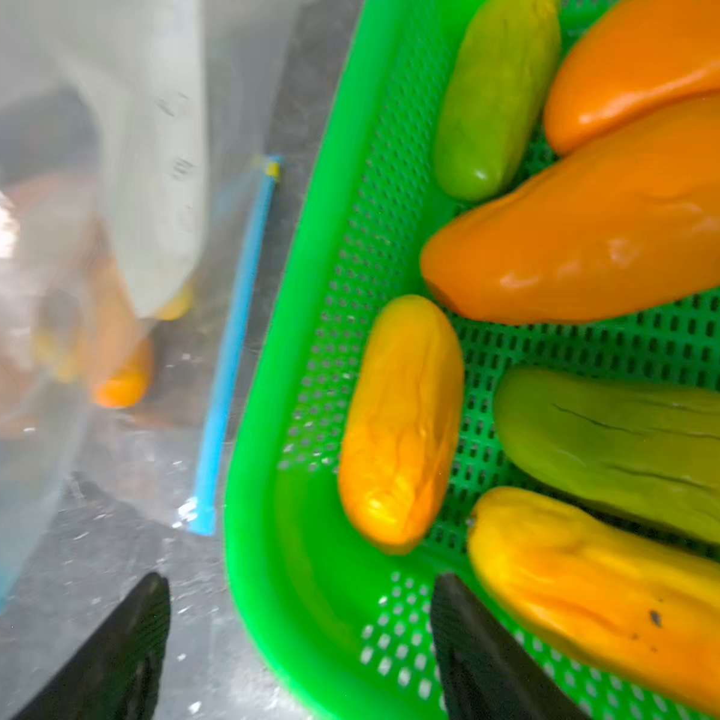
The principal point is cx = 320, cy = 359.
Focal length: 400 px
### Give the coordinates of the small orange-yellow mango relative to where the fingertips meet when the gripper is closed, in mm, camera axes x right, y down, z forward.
(43, -23, 93)

